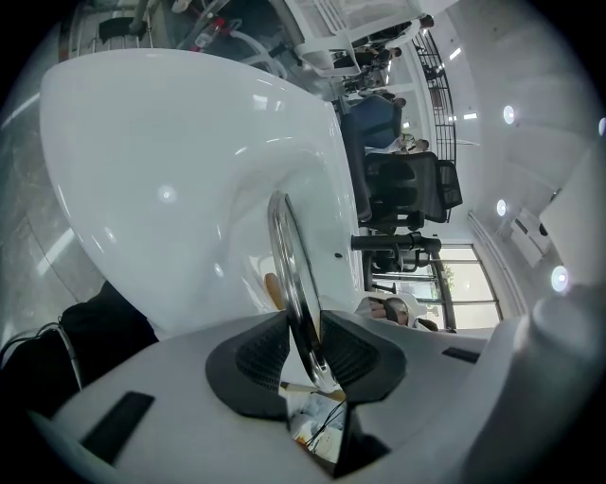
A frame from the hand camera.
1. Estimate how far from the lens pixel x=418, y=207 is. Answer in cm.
78.6 cm
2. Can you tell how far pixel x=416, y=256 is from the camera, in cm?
136.0 cm
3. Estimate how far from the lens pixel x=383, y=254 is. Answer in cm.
147.2 cm
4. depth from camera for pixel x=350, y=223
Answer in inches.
13.4 in
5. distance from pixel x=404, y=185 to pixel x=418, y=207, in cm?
16.8 cm
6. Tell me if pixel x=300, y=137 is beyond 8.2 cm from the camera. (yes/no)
yes
